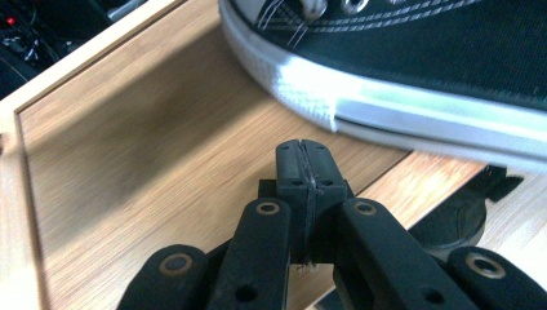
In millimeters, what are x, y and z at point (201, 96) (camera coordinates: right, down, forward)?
(-42, -34, 163)

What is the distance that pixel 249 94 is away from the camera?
6.08 inches

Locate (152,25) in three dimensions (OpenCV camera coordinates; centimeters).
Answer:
(-8.8, -9.5, 20.3)

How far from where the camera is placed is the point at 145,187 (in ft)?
0.477

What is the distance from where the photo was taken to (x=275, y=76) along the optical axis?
12.8cm

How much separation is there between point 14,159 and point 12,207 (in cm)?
3.6

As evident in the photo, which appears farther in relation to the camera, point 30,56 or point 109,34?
point 30,56

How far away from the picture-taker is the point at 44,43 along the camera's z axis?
4.839 ft

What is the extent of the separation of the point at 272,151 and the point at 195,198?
0.143 feet

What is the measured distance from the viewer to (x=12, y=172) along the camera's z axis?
0.172 metres

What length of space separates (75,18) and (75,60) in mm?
1505

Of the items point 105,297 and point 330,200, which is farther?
point 105,297

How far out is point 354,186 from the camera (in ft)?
0.374

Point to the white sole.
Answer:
(386,110)

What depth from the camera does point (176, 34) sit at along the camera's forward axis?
7.60 inches

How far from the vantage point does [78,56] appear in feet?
0.682

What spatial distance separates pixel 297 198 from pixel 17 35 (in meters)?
2.015

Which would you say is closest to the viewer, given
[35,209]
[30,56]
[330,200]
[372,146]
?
[330,200]
